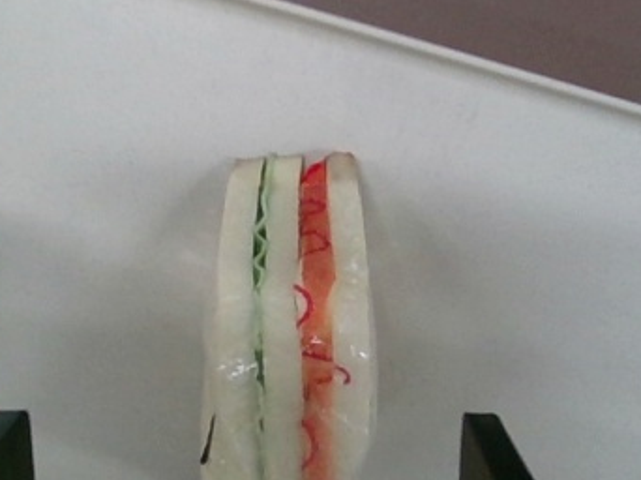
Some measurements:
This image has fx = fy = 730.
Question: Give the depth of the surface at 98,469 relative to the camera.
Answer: 30.9 centimetres

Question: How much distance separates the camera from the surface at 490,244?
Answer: 29.1 centimetres

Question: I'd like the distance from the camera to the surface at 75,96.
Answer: 26.8 centimetres

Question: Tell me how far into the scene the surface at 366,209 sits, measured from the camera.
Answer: 28.5 centimetres

